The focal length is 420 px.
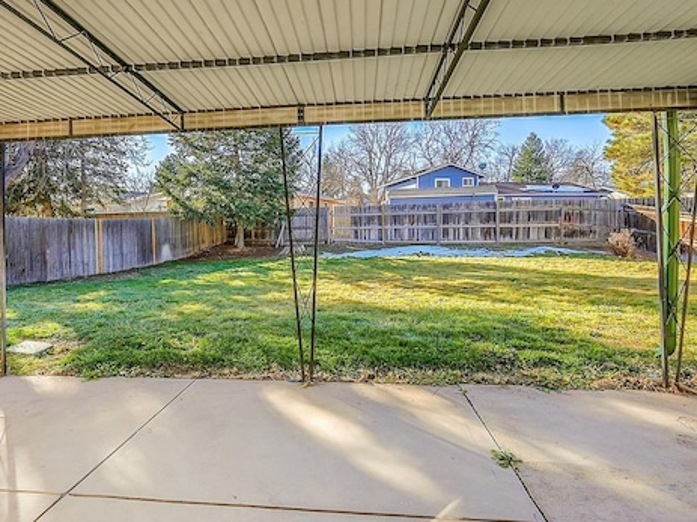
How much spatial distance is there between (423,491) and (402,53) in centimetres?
236

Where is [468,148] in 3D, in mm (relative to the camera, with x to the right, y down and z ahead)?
(6370, -6129, 22671)

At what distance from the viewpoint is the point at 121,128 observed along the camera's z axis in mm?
3497

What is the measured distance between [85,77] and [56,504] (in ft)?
8.30

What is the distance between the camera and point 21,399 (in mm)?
2931

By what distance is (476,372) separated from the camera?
361 centimetres

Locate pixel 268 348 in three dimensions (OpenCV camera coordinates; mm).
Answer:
(-802, 849, 4107)

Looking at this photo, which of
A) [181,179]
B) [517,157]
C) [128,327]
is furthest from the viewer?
[517,157]

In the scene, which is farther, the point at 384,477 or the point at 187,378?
the point at 187,378

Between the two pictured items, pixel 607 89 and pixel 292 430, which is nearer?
pixel 292 430

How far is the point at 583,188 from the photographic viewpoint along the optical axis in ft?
70.8

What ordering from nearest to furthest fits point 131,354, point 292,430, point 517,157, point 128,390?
point 292,430 → point 128,390 → point 131,354 → point 517,157

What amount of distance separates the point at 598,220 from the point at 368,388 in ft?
37.6

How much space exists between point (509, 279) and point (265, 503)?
22.4 feet

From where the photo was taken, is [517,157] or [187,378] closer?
[187,378]

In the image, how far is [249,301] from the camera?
6.15m

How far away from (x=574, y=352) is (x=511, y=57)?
2.78 metres

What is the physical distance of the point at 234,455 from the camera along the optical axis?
232 cm

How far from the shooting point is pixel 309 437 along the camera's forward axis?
2532 mm

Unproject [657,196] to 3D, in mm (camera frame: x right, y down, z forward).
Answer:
(2357, -512, 3397)

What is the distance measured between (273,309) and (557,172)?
2731 centimetres

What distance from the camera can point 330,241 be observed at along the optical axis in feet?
43.2

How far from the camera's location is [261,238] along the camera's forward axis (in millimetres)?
13259
